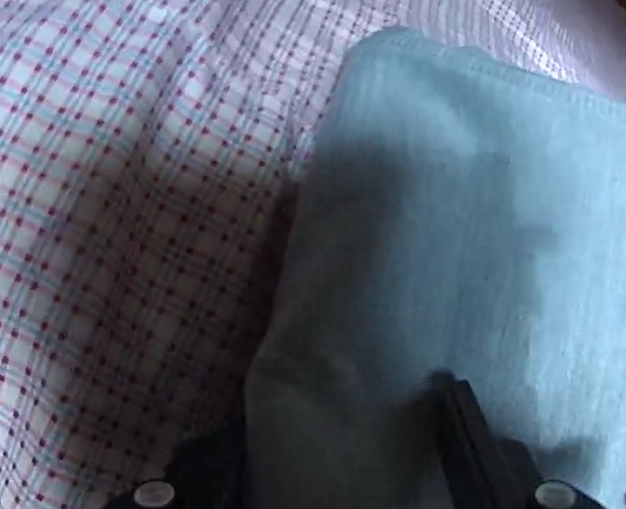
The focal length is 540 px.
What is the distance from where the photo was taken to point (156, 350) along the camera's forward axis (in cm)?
13.5

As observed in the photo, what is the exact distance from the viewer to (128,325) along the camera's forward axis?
130 mm

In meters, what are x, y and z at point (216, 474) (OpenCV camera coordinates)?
(-0.018, 0.039, 0.088)

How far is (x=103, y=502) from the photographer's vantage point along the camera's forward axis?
4.61 inches

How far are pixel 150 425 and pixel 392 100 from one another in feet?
0.367

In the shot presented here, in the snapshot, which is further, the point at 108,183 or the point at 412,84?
the point at 412,84

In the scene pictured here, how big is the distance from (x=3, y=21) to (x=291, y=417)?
0.130 meters

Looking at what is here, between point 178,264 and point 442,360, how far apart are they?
0.239 ft

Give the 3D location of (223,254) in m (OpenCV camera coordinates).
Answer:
(-0.025, 0.000, 0.145)

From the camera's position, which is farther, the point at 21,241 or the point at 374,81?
the point at 374,81

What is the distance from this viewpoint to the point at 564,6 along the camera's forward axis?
52.2cm

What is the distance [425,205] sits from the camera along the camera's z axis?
13.6 centimetres

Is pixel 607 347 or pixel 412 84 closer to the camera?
pixel 607 347

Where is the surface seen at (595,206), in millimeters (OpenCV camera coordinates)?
(79, -14, 134)

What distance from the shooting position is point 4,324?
113 millimetres

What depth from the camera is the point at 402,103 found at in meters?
0.148

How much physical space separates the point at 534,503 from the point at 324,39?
177 mm

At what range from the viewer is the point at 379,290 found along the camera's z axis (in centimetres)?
12.6

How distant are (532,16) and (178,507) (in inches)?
16.64

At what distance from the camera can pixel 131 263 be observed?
133 millimetres

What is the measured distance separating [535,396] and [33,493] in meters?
0.124
